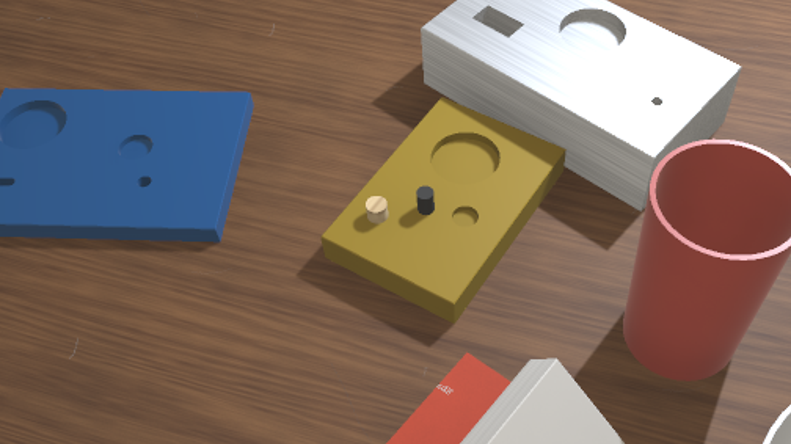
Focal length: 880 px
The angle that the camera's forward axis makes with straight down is 38 degrees.
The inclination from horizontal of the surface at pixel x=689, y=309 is 88 degrees.
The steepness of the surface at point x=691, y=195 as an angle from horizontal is 88 degrees.
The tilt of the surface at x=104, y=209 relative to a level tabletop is 0 degrees.
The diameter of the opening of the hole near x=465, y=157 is 4 cm.
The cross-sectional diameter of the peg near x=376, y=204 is 1 cm.
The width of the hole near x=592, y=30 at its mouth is 3 cm.
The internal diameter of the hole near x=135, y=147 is 2 cm.
